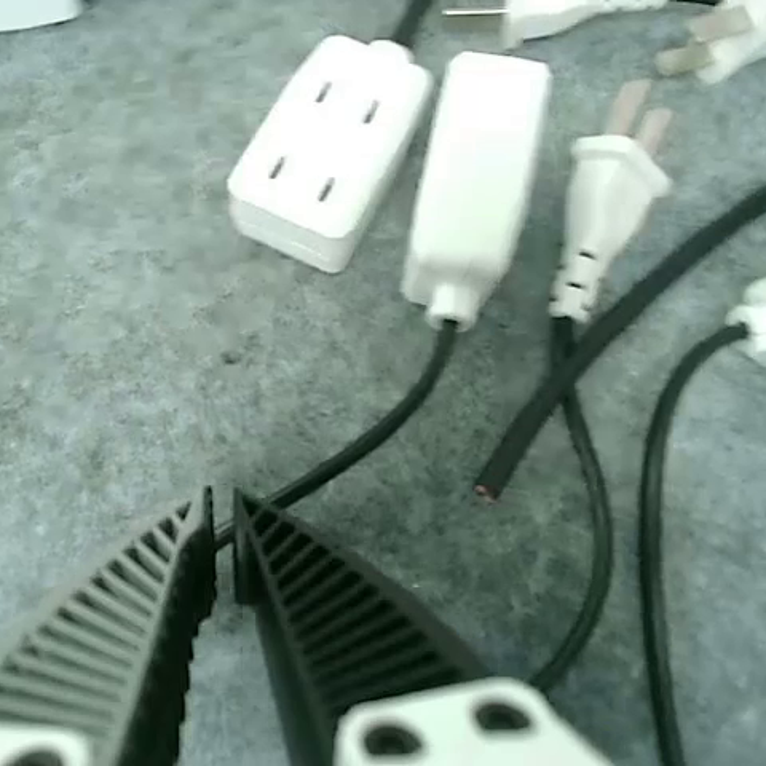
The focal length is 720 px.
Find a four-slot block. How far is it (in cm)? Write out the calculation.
Location: (329, 152)
Endpoints: (272, 248), (386, 40)
Size in the image = √((386 - 272)² + (248 - 40)²) = 237 px
Real size ≈ 4.9 cm
Distance from the camera = focal length · real size / size in the image = 720 · 4.9 / 237 = 14.9 cm
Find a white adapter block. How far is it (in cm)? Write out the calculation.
Location: (476, 168)
Endpoints: (446, 318), (504, 56)
Size in the image = √((504 - 446)² + (318 - 56)²) = 268 px
Real size ≈ 4.9 cm
Distance from the camera = focal length · real size / size in the image = 720 · 4.9 / 268 = 13.2 cm
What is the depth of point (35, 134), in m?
0.16
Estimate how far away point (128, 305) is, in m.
0.14
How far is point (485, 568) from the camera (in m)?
0.13
